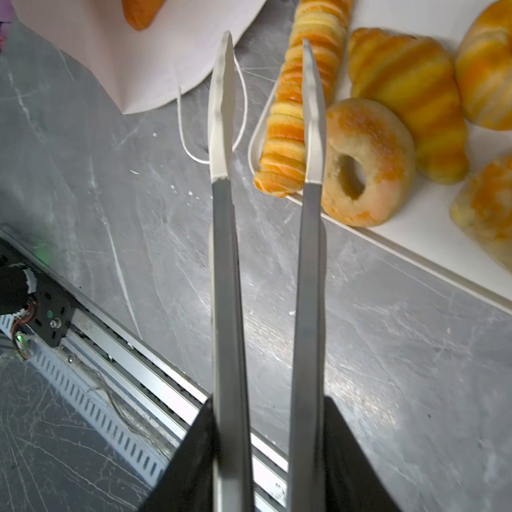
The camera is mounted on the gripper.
Measuring the gap starting at the gripper and ending at the doughnut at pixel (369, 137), which direction would the ruler point, from the camera's view, right or left? Answer in JSON. -> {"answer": "right"}
If someone said the camera shows the croissant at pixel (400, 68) on the gripper's right, would you agree or disagree? Answer in JSON. -> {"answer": "agree"}
Would moving the gripper left in the camera's view bring it closer to the croissant? Answer in JSON. -> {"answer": "no"}
